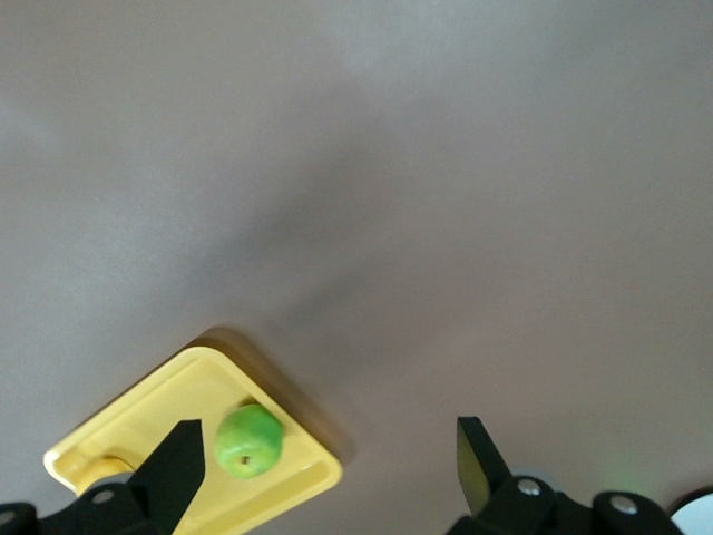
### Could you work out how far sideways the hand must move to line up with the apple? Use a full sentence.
Measured left/right from the fingertips, the apple sits 4.4 inches to the left.

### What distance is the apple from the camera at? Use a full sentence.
Measured from the camera, the apple is 19.4 inches away.

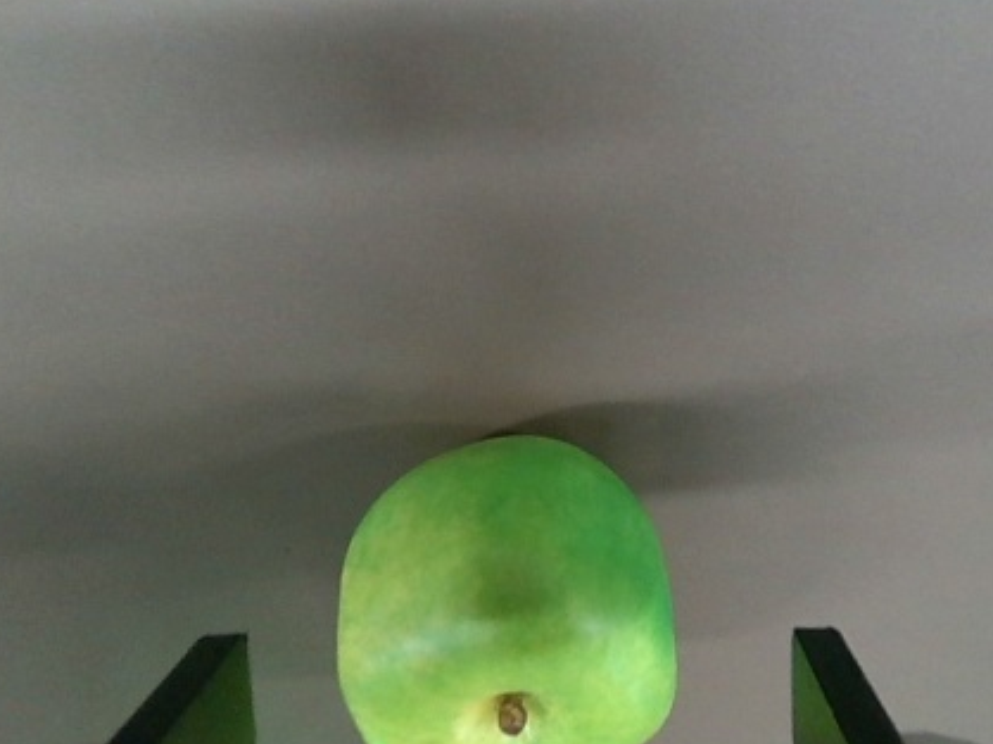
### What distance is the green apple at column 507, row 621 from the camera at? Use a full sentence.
Measured from the camera, the green apple at column 507, row 621 is 7.3 inches away.

